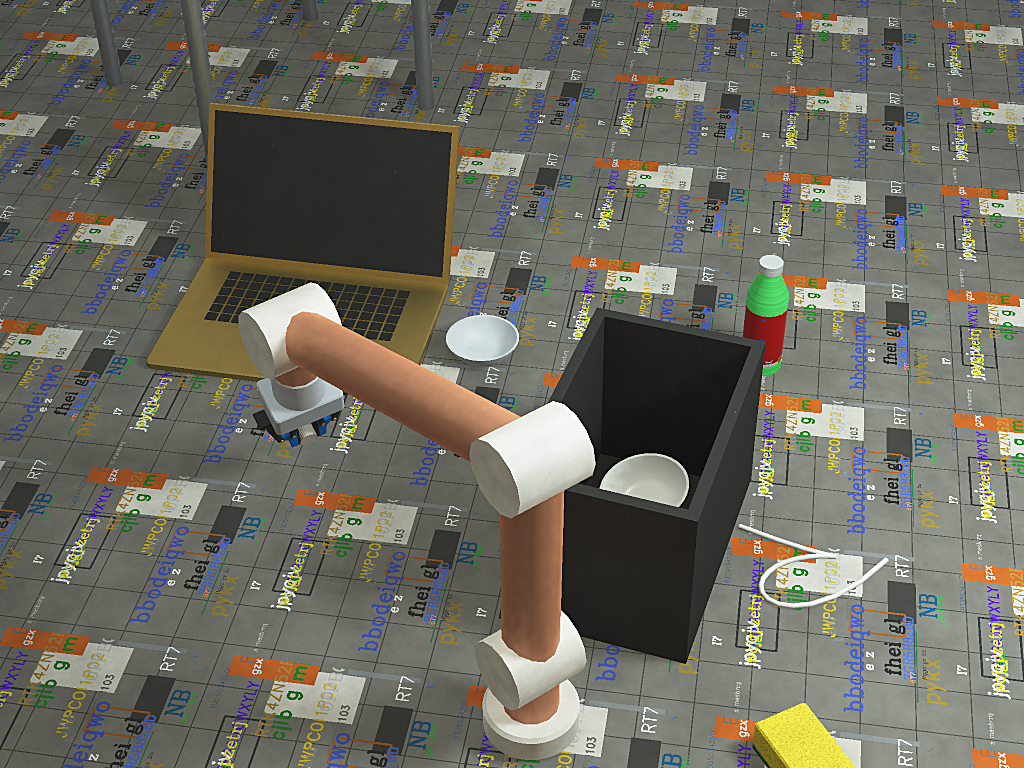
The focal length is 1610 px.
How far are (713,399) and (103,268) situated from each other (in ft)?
3.115

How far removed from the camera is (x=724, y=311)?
222.1 centimetres

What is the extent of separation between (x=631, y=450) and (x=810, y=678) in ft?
1.257

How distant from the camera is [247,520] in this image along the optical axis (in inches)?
75.92

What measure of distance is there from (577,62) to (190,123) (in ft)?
2.163

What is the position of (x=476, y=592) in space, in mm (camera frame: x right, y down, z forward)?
(-40, 237, 1835)

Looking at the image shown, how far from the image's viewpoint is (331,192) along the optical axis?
2.257 metres

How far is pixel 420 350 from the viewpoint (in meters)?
2.148

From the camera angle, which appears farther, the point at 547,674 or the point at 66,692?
the point at 66,692

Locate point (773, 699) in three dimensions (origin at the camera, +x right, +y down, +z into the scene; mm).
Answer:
(278, 335, 1713)

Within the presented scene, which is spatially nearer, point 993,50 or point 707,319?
point 707,319

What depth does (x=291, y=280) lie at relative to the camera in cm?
226.9

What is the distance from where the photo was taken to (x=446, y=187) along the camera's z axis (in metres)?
2.225

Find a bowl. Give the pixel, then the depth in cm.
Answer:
(482, 339), 217.5 cm

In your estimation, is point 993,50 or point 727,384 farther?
point 993,50

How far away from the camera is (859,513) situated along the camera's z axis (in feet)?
6.303

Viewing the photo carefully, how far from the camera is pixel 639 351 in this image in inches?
73.89

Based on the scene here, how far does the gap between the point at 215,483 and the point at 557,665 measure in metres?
0.580
